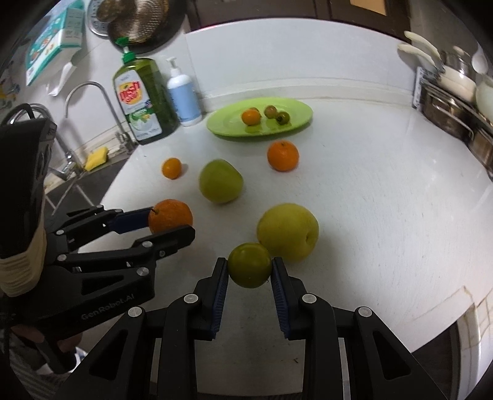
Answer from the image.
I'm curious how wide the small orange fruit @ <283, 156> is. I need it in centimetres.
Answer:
~4 cm
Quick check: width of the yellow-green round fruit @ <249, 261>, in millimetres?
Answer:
~27 mm
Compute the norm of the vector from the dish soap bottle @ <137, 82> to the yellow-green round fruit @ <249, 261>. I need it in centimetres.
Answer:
~44 cm
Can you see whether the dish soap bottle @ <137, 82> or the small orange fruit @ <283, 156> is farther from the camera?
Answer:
The dish soap bottle
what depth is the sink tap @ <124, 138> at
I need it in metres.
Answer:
~0.42 m
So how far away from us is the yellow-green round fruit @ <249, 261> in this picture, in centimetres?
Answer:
~11 cm
